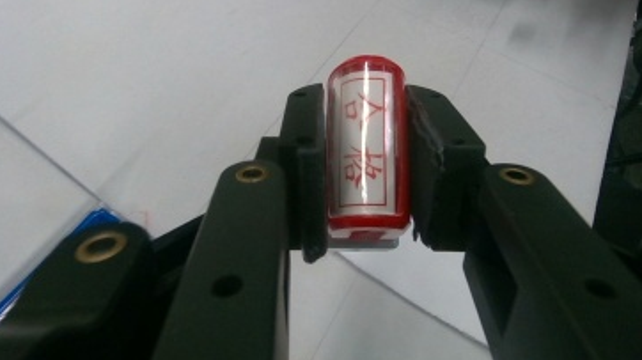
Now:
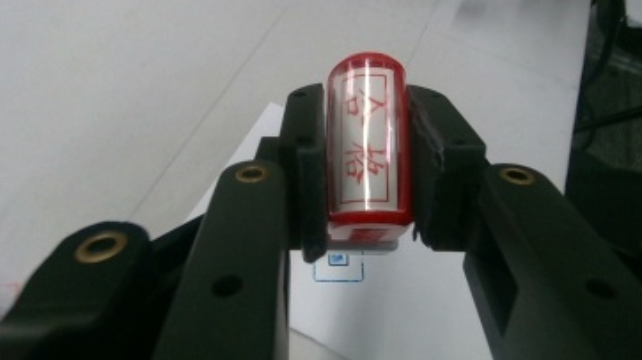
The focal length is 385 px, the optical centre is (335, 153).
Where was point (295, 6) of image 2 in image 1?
[370, 16]
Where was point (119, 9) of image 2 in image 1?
[224, 6]
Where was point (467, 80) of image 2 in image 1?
[516, 92]
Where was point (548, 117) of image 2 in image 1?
[587, 130]
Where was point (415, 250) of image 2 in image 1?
hidden
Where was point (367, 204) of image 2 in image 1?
moved
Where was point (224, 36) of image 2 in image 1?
[310, 35]
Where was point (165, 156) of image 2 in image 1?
[261, 127]
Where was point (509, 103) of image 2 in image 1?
[553, 115]
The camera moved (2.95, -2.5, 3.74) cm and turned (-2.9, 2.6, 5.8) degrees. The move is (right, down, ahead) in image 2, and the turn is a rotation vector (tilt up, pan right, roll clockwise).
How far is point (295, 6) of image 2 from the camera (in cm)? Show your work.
In image 1: (370, 16)
Lens distortion: small
Corrected for the turn = (370, 16) rotated by (2.9, -2.6, -5.8) degrees = (338, -8)
Shift in x = 338 − 295 = 43 px
Pixels from centre = 338 − 335 = 3 px
Depth = (focal length × move right − pixels from centre × move ahead) / shift = (385 × 2.95 − 3 × 3.74) / 43 = (1135.75 − 11.22) / 43 = 1124.53 / 43 = 26.2 cm
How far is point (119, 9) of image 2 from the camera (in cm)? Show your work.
In image 1: (224, 6)
Lens distortion: small
Corrected for the turn = (224, 6) rotated by (2.9, -2.6, -5.8) degrees = (186, -6)
Shift in x = 186 − 119 = 67 px
Pixels from centre = 186 − 335 = -149 px
Depth = (focal length × move right − pixels from centre × move ahead) / shift = (385 × 2.95 − (-149) × 3.74) / 67 = (1135.75 − (-557.26)) / 67 = 1693.01 / 67 = 25.3 cm
